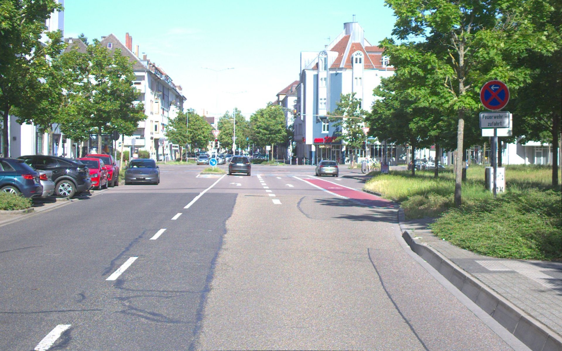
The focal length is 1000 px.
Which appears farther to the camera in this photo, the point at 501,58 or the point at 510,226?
the point at 501,58

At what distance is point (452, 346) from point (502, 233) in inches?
278

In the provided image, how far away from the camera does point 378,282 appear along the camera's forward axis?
1229cm

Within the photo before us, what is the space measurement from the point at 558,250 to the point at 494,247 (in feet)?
3.29

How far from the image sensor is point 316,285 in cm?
1170

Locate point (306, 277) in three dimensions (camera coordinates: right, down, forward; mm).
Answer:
(343, 1308, 12483)

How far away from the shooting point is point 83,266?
1328 centimetres

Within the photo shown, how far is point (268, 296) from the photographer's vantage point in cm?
1084

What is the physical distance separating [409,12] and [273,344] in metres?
18.8

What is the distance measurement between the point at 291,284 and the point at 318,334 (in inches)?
132

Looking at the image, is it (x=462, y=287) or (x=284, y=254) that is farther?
(x=284, y=254)

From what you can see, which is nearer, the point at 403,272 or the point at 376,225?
the point at 403,272

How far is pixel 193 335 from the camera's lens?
8425 mm

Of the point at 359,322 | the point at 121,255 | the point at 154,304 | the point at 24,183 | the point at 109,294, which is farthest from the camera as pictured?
the point at 24,183

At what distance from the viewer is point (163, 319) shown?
9272 mm

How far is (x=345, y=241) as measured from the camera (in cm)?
1833

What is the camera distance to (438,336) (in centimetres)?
881

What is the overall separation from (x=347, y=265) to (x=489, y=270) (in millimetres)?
2213

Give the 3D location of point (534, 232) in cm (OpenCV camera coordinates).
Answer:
(367, 87, 1441)

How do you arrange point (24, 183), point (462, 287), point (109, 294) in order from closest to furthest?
point (109, 294) → point (462, 287) → point (24, 183)

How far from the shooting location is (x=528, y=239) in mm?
14228

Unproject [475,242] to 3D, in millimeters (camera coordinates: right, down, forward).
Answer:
(3023, 1088, 15447)

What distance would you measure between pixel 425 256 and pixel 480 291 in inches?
189
